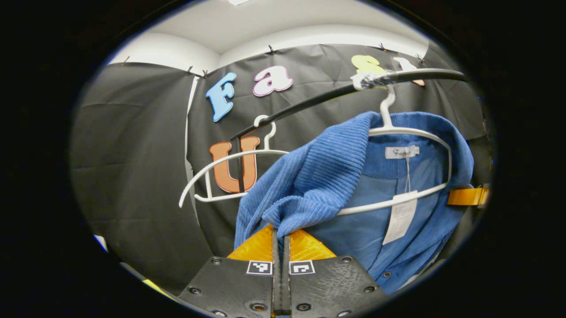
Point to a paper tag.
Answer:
(400, 219)

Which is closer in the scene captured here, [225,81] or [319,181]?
[319,181]

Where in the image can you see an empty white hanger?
(230, 170)

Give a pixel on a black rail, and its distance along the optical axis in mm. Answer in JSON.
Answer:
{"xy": [309, 102], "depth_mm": 194}

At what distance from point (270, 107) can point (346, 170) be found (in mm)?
591

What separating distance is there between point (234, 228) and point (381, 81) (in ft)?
2.650

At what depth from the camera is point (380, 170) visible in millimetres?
134

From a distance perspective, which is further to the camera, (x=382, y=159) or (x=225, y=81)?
(x=225, y=81)

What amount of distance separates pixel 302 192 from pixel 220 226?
0.732 m

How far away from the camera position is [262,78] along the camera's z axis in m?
0.622

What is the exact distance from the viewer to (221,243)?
643mm

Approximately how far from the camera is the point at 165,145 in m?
0.551

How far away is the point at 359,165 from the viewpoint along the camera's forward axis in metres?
0.105

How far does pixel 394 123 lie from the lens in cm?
12.2

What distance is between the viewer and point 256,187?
0.139m

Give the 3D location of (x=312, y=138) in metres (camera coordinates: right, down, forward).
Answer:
(0.120, -0.105, 0.550)

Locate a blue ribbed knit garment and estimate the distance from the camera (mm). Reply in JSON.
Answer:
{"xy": [335, 176], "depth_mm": 113}

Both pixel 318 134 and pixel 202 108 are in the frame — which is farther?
pixel 202 108

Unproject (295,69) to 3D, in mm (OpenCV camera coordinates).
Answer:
(63, -540, 580)

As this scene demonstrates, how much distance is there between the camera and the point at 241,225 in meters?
0.139

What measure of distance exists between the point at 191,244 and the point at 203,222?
0.179 meters
